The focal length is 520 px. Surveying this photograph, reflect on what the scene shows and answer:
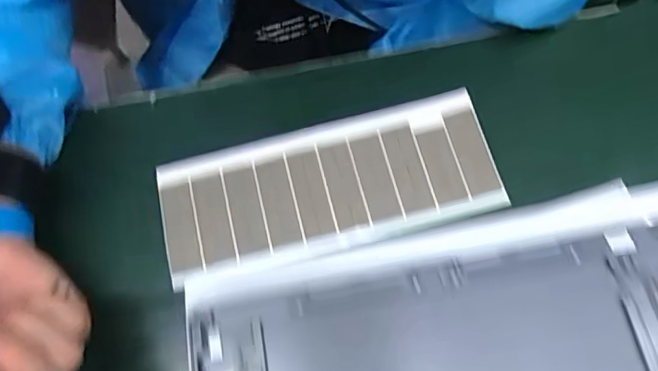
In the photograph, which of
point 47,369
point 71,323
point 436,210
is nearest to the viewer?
point 47,369

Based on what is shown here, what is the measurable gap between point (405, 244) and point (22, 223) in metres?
0.230

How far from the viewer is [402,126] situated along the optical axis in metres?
0.350

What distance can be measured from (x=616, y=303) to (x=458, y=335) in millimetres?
79

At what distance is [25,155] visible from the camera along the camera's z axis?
32.6cm

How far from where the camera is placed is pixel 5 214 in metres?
0.308

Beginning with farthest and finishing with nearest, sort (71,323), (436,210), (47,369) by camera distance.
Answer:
1. (436,210)
2. (71,323)
3. (47,369)

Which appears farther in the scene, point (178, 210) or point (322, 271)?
point (178, 210)

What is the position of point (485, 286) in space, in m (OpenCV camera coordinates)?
(0.078, 0.050, 0.259)

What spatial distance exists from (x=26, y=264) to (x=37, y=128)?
0.095 m

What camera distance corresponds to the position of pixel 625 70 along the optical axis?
0.373 m

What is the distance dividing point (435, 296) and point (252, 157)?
0.158m

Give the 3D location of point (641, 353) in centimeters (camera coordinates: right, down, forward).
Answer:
(14.8, 7.9, 24.5)

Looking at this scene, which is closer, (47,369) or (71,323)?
(47,369)

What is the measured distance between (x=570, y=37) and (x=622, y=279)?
21.6cm

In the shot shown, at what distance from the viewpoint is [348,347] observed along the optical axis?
257 millimetres

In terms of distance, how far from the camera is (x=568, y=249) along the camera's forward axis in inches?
10.29

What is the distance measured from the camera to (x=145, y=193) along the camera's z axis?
0.429m

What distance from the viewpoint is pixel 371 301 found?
0.263 m

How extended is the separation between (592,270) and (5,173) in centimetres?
33.1

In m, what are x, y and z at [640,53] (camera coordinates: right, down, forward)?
(0.223, -0.094, 0.370)

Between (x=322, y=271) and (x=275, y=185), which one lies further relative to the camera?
(x=275, y=185)

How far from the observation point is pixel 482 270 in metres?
0.261
